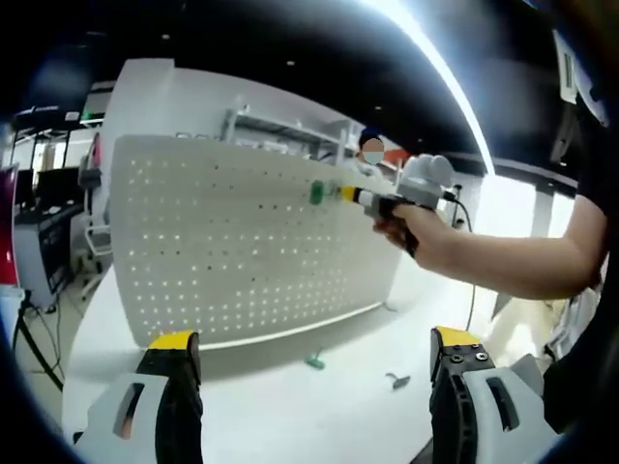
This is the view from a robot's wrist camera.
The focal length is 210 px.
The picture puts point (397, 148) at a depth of 4.11 meters.
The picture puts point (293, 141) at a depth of 2.87 meters.
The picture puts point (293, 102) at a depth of 2.67 meters.
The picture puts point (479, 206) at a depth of 3.92 meters.
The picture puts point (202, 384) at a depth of 0.24 meters.
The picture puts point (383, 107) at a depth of 2.80 meters.
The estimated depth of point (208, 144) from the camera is 0.24 meters.
